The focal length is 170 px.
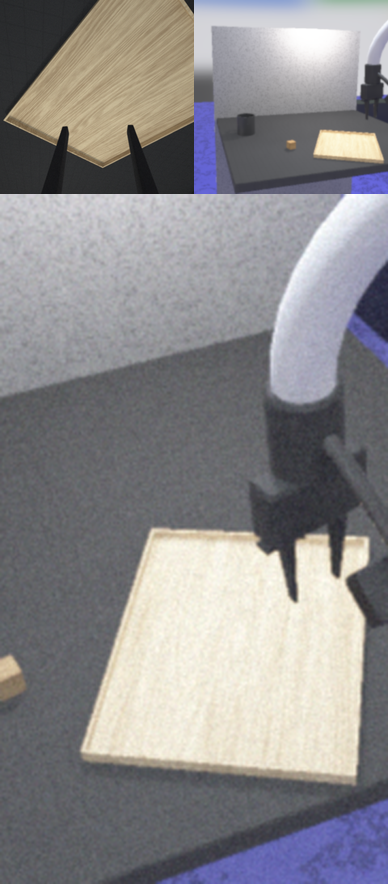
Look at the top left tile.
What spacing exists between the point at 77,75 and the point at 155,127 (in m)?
0.17

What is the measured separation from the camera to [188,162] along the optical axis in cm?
38.3

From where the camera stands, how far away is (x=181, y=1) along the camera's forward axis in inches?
6.55

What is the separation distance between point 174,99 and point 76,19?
184 mm

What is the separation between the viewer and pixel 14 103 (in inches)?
10.98

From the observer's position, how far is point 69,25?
0.20 meters

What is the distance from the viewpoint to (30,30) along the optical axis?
20.1cm

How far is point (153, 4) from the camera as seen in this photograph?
177 mm

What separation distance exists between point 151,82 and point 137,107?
0.170 feet

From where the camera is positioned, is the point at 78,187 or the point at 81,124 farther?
the point at 78,187

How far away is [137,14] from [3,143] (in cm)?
34.9

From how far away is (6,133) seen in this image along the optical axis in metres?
0.33

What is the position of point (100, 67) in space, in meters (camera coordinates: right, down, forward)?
(0.004, -0.040, 0.227)

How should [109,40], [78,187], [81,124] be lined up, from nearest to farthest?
[109,40]
[81,124]
[78,187]

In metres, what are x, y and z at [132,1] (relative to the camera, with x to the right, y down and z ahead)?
(0.037, -0.099, 0.176)

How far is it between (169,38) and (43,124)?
0.801 feet

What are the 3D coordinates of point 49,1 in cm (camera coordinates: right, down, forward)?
(-5.1, -10.2, 18.0)

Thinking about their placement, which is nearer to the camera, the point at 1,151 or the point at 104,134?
the point at 104,134

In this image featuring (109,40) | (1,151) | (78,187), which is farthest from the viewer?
(78,187)

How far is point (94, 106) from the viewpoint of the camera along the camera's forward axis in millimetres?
274

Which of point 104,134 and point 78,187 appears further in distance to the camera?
point 78,187

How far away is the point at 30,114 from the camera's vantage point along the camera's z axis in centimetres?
29.0

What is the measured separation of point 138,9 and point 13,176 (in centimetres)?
49.6
